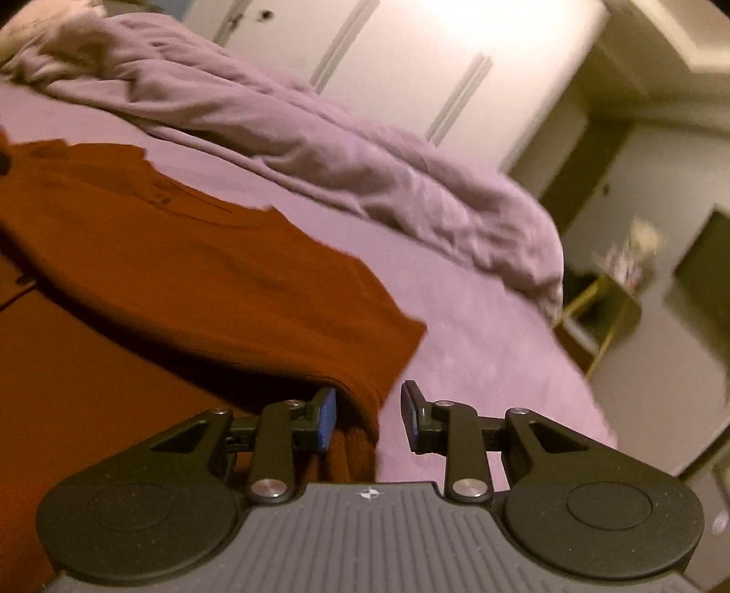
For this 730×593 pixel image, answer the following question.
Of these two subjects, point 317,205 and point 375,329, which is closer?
point 375,329

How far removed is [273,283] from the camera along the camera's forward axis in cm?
21.6

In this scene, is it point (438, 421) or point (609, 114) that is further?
point (609, 114)

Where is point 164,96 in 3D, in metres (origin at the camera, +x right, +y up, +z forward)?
(-0.340, 0.349, 0.403)

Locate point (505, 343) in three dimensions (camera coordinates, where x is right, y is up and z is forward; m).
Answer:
(0.162, -0.042, 0.387)

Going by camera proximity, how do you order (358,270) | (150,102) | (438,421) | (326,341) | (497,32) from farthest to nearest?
(497,32), (150,102), (358,270), (326,341), (438,421)

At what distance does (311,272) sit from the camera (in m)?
0.275

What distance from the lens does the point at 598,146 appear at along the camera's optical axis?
257.9 centimetres

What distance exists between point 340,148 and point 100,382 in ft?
1.575

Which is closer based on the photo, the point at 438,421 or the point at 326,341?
the point at 438,421

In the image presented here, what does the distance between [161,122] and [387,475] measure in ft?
1.919

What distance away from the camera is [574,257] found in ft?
7.826

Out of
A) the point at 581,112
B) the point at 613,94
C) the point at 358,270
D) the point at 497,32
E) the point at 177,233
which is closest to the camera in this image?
the point at 177,233

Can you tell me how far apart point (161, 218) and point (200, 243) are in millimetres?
45

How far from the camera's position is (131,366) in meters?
0.130

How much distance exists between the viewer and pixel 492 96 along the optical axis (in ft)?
5.522

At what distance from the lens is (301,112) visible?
48.8 cm

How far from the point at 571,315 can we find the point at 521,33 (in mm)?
1804

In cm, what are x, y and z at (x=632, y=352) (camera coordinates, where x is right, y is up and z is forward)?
(148.2, -24.9, 150.2)

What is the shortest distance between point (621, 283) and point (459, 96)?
4.671ft

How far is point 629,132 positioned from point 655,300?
1876 mm

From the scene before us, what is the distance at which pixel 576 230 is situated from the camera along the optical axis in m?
2.508

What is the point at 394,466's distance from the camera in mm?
167
